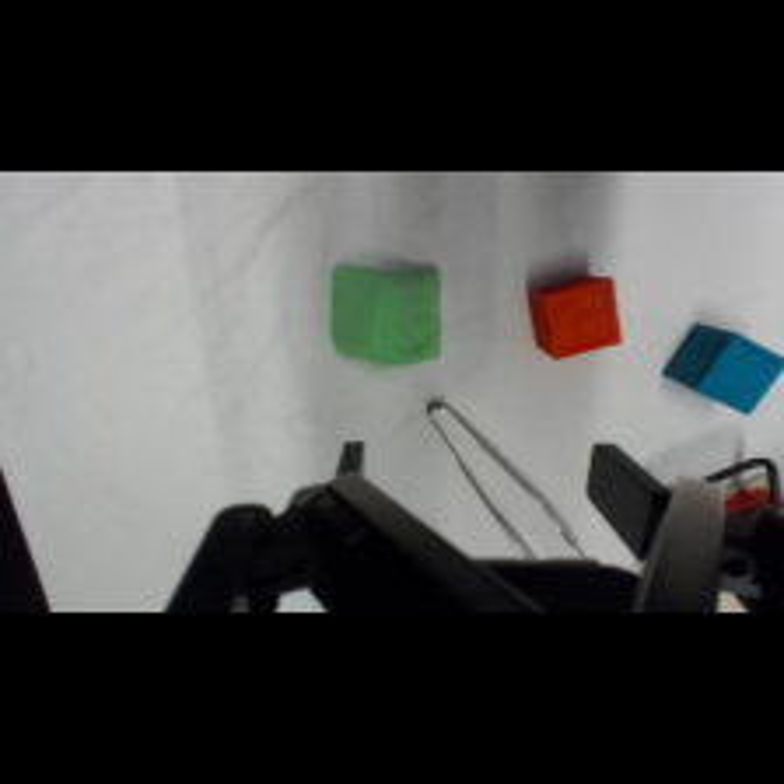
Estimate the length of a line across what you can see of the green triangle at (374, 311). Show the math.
Physical span ≈ 9.9 cm
Edges: (330, 311), (439, 311)
Apparent span = 439 - 330 = 109 px
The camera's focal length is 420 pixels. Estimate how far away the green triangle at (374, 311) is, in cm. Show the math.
Depth = focal length · physical span / apparent span = 420 · 9.9 / 109 = 38.1 cm
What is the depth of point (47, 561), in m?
0.484
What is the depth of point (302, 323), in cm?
40.4
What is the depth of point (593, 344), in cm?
36.0
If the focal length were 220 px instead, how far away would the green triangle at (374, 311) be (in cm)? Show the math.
Depth = focal length · physical span / apparent span = 220 · 9.9 / 109 = 20.0 cm
